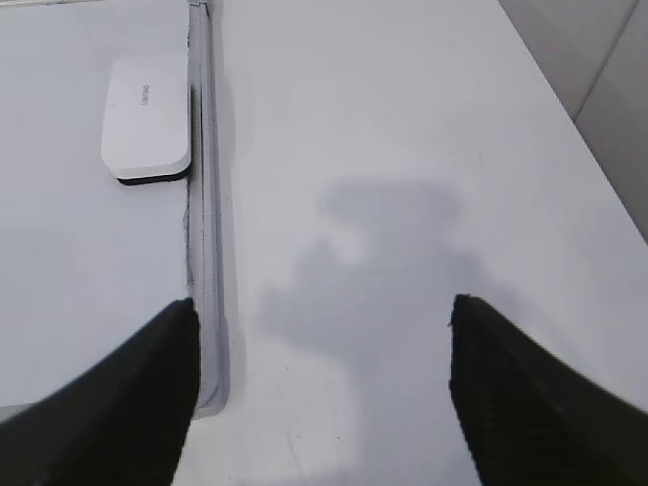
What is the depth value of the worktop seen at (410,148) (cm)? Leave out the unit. 42.6
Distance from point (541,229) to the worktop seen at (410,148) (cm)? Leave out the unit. 12.1
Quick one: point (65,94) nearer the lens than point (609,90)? yes
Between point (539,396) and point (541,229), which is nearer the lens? point (539,396)
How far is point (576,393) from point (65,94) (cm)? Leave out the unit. 48.2
